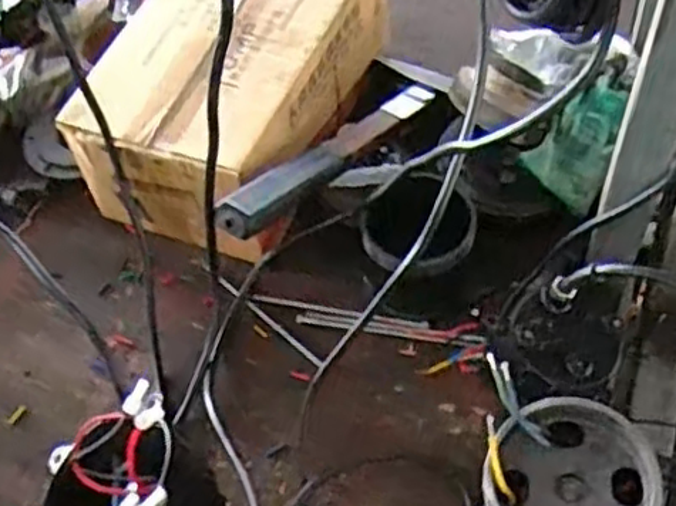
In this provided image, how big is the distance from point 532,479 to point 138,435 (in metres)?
0.227

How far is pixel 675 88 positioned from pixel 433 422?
308 mm

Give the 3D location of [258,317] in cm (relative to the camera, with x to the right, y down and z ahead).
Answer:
(-6.9, 5.6, 72.8)

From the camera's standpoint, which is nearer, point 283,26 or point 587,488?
point 587,488

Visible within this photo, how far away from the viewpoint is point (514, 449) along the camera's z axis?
1.550ft

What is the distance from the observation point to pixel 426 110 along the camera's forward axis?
801mm

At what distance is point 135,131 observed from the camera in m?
0.695

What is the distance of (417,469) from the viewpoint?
2.128 ft

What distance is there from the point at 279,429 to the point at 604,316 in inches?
10.41

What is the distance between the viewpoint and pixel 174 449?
492mm

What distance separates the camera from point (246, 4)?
0.777 metres

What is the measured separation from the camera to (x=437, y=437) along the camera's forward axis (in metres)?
0.661

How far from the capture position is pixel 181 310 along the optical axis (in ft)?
2.481

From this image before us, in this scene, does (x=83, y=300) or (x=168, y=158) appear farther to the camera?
(x=83, y=300)

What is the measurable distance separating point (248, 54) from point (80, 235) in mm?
272

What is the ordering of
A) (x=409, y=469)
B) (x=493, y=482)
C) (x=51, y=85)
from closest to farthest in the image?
(x=493, y=482), (x=409, y=469), (x=51, y=85)

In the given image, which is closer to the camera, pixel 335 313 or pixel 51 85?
pixel 335 313

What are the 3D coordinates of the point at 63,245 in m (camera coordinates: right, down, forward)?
(-0.272, -0.008, 0.838)

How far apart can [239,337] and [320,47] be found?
0.260 m

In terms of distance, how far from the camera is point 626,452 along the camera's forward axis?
0.467 m

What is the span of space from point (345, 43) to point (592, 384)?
376 millimetres

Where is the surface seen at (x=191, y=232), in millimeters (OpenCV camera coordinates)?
(-129, -18, 746)

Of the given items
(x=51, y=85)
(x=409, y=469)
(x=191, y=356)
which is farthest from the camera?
(x=51, y=85)
